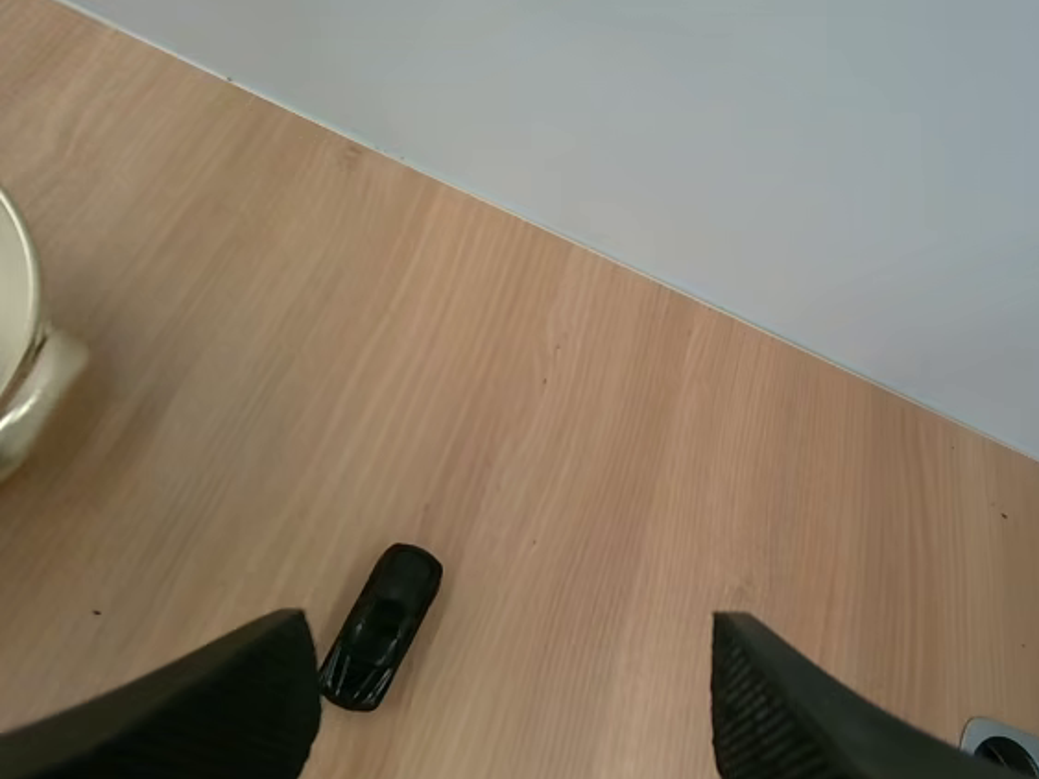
- Measured side to side, is the car larger than 10 mm? Return JSON.
- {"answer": true}
- distance camera the car
[millimeters] Return JSON.
- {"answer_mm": 283}
- what length is the car
[millimeters] Return JSON.
- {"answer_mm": 68}
